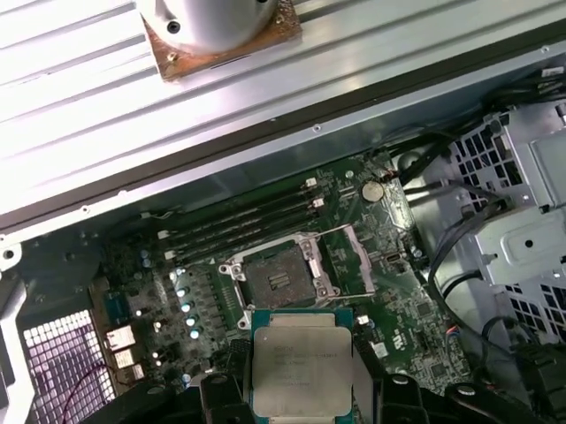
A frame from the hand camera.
200 mm — is the spot at column 119, row 230 closer than that to the camera?
(A) Yes
(B) No

(B) No

Find the depth of the cpu at column 302, row 362.
(A) 149 mm
(B) 97 mm

(A) 149 mm

Which object lies further away from the lens, the spot at column 500, row 367 or the spot at column 62, row 301?
(A) the spot at column 62, row 301
(B) the spot at column 500, row 367

(B) the spot at column 500, row 367

Give me the range from the camera to the spot at column 430, row 116.
(A) 296 mm
(B) 61 mm
(C) 135 mm
(D) 28 mm

(A) 296 mm

Determine the distance from the cpu at column 302, row 362 to the spot at column 416, row 315.
(A) 223 mm
(B) 133 mm

(A) 223 mm

